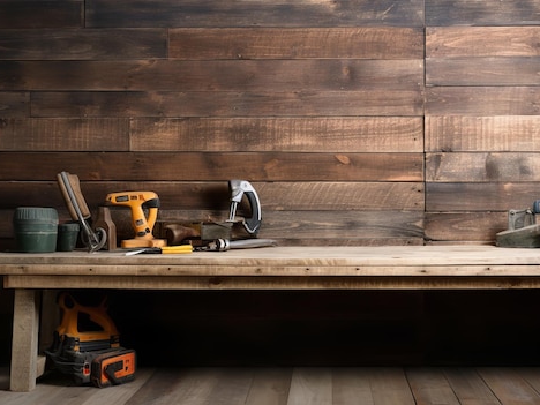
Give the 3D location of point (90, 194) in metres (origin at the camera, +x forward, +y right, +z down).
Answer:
(3.39, -0.84, -0.04)

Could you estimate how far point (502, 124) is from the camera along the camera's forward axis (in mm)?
3303

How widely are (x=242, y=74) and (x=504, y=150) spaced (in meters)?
1.27

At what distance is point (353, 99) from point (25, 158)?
5.10 feet

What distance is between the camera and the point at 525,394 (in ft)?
9.39

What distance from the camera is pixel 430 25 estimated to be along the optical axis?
3.32 m

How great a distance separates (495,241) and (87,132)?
1.96 meters

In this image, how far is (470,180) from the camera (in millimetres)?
3320

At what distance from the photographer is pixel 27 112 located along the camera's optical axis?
341 centimetres

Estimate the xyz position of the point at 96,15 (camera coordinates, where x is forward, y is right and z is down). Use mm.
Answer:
(3397, -810, -873)

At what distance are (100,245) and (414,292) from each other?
144 centimetres

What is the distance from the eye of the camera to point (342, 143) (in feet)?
11.0

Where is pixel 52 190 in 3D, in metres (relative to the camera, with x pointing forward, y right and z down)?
(3.40, -1.01, -0.05)

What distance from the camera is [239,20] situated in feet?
11.1

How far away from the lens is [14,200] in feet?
11.2

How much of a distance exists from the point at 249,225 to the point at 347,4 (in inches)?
44.5

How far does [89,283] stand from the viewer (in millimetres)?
2840

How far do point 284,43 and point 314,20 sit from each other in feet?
0.58
